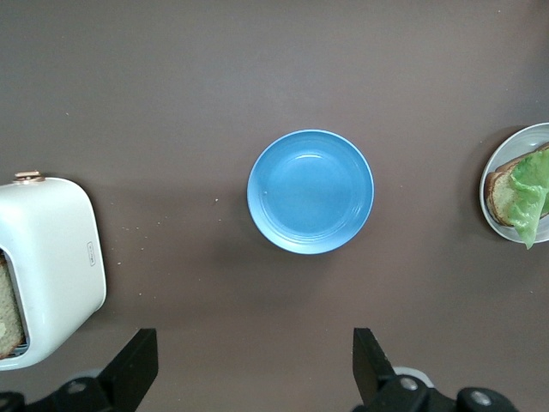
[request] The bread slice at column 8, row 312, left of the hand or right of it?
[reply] Left
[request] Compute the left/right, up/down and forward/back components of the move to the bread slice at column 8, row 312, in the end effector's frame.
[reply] 30.4cm left; 7.6cm down; 21.4cm forward
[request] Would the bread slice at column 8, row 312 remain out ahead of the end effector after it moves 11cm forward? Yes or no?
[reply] Yes
